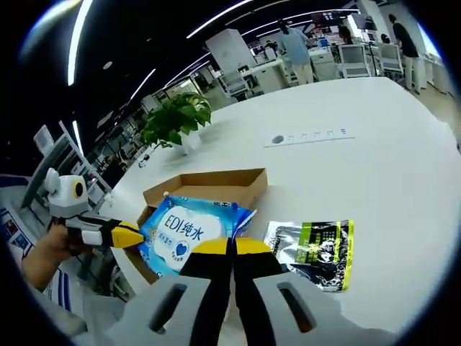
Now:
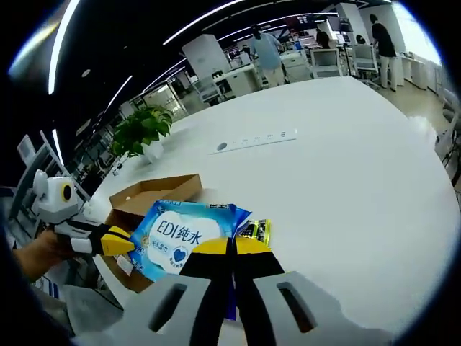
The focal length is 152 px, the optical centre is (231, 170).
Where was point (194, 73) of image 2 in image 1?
[219, 68]
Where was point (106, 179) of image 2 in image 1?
[129, 170]
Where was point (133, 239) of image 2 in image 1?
moved
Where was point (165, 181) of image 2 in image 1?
[217, 175]
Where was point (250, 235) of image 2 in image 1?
[334, 237]
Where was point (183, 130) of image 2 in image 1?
[223, 121]
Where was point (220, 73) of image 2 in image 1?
[246, 67]
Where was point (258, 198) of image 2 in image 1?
[334, 197]
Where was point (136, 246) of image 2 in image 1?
moved
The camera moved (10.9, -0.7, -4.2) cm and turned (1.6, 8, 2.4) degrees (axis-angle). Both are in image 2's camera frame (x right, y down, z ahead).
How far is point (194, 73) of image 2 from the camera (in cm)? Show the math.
Same point in image 1: (219, 68)
Lens distortion: too large to triangulate
Depth by eye ≈ 491.5 cm
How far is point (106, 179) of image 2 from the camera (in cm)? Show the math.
Same point in image 1: (129, 170)
Lens distortion: too large to triangulate
Depth by eye ≈ 124.2 cm
